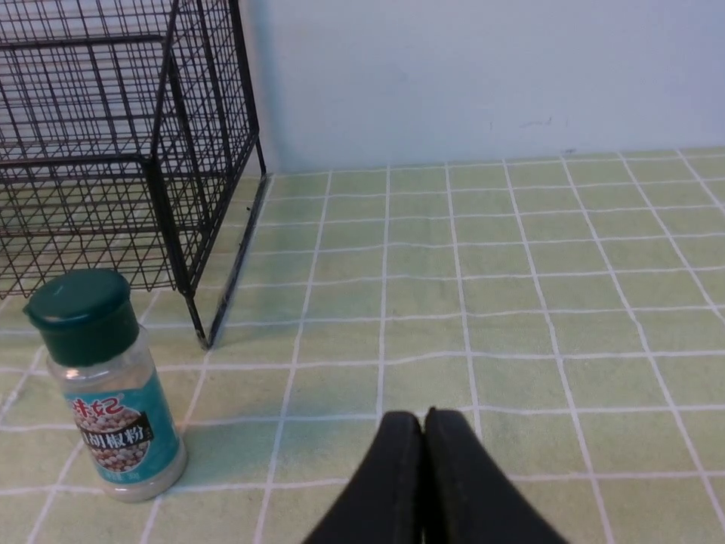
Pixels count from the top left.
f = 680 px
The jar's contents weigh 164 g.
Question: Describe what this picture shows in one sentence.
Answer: A small clear jar with a dark green lid and a blue label stands on a tiled surface near a black wire rack, with dark gripper tips at the bottom edge.

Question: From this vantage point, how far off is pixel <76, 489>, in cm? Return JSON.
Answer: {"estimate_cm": 31.6}

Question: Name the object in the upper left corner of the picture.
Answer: A black wire mesh rack

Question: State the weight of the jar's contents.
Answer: 164 g

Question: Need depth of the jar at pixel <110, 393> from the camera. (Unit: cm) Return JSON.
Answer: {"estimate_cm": 27.7}

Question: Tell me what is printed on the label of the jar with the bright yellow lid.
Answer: The jar's lid is dark green, not yellow; its label has white lettering, including Chinese characters.

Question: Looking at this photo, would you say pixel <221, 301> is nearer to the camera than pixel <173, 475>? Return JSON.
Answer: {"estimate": false}

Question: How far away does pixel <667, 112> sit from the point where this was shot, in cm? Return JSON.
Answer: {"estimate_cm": 55.0}

